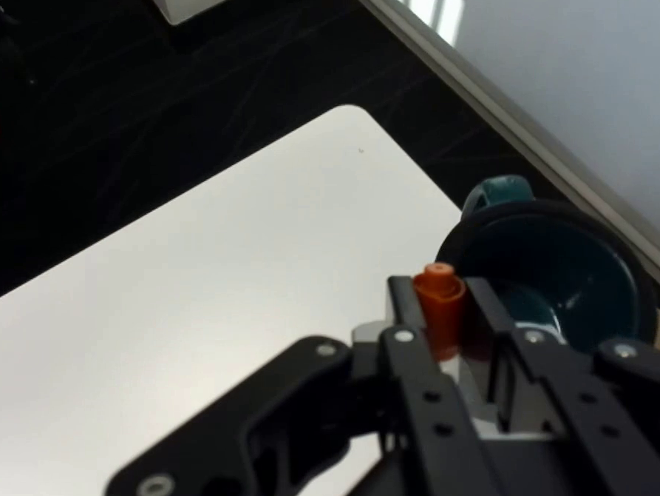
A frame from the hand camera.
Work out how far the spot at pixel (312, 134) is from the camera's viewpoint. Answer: approx. 41cm
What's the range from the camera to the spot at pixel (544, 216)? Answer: approx. 27cm
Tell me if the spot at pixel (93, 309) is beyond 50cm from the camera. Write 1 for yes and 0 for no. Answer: 0
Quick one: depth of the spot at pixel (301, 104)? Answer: approx. 142cm
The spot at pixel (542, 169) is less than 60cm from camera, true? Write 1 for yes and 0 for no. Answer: 0
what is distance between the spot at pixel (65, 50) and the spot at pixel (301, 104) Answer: approx. 67cm
